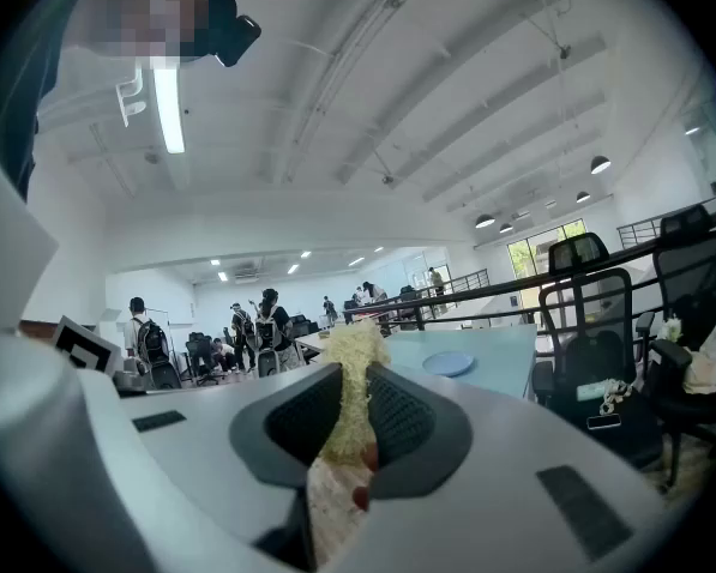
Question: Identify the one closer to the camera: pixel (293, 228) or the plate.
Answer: Weighing pixel (293, 228) against the plate for camera distance, the nearer is the plate.

